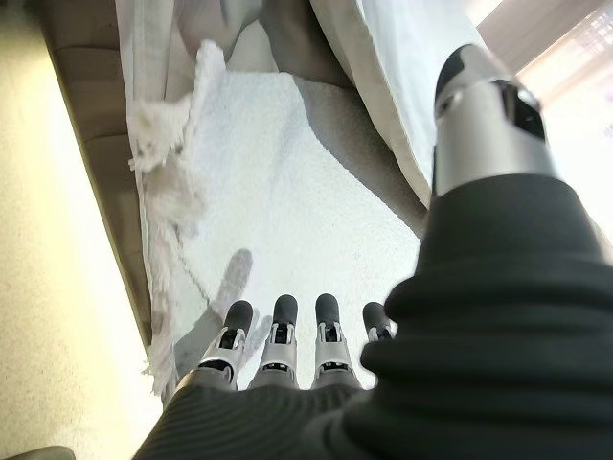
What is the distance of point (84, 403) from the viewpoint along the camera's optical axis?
44.6 centimetres

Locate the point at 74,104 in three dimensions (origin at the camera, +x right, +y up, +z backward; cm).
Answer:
(-35.9, 20.2, -47.4)

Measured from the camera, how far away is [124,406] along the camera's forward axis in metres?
0.47

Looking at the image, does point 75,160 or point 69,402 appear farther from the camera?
point 75,160

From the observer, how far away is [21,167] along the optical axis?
549 mm

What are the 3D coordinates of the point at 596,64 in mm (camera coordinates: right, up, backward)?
(2184, 1219, -2122)

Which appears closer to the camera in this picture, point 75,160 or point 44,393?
point 44,393

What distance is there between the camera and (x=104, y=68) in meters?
0.51

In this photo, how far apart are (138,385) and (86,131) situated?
0.42 metres

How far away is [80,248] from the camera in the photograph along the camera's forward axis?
0.54 metres

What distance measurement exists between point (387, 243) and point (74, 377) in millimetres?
509

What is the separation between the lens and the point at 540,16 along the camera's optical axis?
214.8cm

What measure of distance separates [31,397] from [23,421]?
30 mm

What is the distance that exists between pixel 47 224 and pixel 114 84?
0.905ft

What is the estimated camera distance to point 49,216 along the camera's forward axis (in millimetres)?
538

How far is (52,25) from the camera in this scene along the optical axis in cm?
51.6

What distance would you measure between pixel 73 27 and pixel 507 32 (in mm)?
2853

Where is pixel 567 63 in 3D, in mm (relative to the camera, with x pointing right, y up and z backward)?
(2082, 1293, -2256)

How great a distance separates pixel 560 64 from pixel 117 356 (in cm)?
332.4

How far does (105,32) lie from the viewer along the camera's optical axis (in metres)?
0.55
